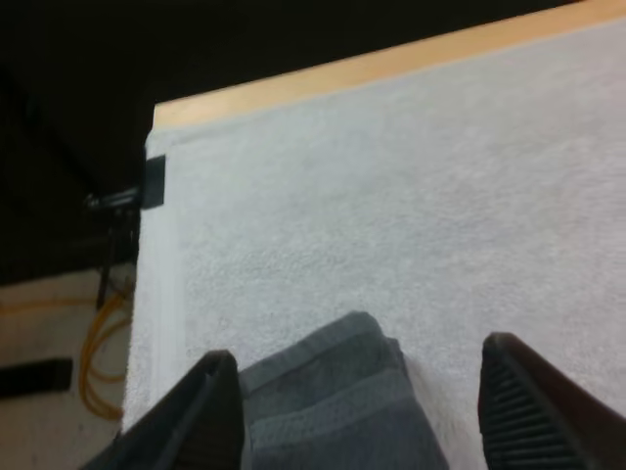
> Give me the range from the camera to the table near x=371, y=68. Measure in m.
0.768 m
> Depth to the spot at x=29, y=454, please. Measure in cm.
179.2 cm
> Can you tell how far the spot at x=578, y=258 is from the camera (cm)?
52.9 cm
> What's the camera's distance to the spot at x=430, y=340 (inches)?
20.0 in
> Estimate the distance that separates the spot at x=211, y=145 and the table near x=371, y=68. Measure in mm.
227 mm
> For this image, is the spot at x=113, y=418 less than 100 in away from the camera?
yes
